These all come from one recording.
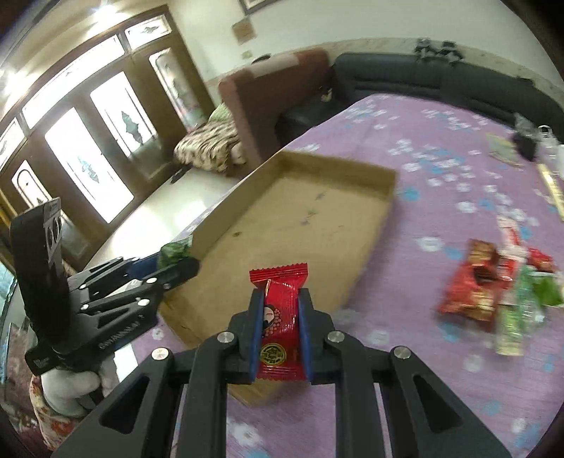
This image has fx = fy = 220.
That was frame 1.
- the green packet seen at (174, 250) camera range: 7 inches
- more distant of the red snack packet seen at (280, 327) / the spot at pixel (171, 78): The spot at pixel (171, 78)
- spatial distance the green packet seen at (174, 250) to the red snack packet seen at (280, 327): 5 inches
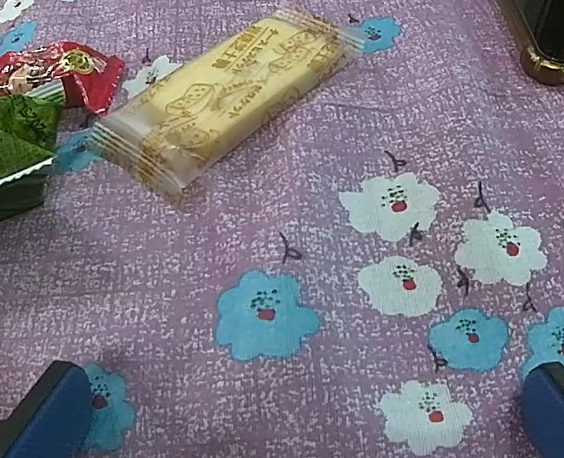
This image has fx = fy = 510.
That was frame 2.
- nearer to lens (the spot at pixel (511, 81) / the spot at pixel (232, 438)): The spot at pixel (232, 438)
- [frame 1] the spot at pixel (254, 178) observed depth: 13 inches
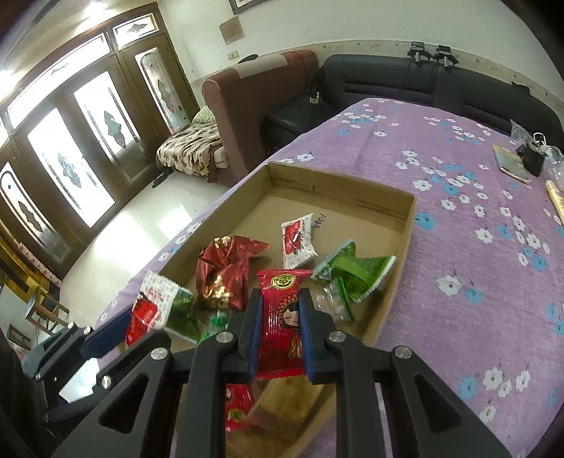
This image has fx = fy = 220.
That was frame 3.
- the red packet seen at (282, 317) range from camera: 4 inches
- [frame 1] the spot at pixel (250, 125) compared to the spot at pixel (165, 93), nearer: The spot at pixel (250, 125)
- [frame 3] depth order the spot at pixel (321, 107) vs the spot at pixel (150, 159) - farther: The spot at pixel (150, 159)
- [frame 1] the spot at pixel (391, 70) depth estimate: 37 inches
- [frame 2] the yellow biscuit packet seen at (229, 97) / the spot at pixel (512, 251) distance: 4 inches
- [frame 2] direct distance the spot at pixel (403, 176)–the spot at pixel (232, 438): 3 inches
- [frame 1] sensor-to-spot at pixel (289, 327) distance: 4 inches
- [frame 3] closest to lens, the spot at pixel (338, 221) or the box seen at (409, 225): The box seen at (409, 225)
